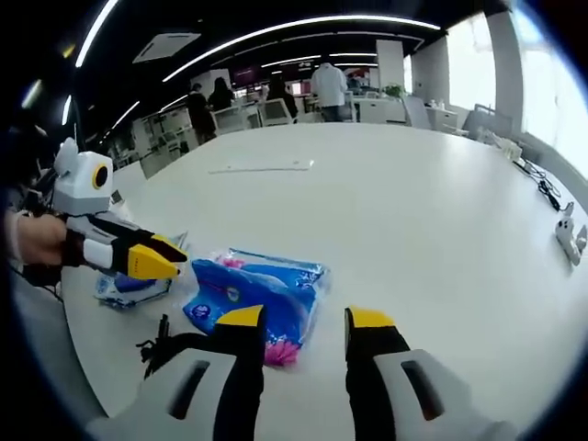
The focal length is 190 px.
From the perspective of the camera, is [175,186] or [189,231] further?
[175,186]

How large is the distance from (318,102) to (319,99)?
5.7cm

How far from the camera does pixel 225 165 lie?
52.5 cm

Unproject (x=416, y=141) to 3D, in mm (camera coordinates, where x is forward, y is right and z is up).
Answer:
(562, 405, 292)

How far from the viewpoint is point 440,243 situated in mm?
205

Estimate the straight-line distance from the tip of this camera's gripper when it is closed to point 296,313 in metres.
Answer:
0.029

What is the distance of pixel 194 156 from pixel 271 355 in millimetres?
874

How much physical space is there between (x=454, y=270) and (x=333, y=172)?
29.7cm

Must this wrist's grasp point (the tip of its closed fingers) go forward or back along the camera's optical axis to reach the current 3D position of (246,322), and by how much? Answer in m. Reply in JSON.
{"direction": "back", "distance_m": 0.044}

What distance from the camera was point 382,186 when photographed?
325 mm

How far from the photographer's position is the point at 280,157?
503 mm

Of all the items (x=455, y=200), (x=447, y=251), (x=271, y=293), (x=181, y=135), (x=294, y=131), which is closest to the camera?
(x=271, y=293)

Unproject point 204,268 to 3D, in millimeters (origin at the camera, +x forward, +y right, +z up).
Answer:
(172, -98, -46)

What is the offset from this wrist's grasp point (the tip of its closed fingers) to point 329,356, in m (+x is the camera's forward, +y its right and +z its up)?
(0.003, 0.010, -0.053)

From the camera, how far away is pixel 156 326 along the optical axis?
152mm

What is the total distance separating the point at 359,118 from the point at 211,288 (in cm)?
300.0

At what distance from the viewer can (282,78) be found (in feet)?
8.645

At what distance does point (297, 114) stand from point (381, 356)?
9.287 ft

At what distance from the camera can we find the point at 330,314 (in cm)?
16.1

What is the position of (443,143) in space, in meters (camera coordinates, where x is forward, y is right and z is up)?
(0.546, 0.529, 0.299)

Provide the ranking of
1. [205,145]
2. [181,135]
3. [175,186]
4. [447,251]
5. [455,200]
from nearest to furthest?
[447,251] → [455,200] → [175,186] → [205,145] → [181,135]

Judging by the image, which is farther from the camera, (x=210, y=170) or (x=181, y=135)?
(x=181, y=135)

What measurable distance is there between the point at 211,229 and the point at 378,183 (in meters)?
0.301

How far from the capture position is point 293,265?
21.0 cm

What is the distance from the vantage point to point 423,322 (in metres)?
0.135

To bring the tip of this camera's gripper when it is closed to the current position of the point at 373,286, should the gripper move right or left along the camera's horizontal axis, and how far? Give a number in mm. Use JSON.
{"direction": "right", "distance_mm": 59}
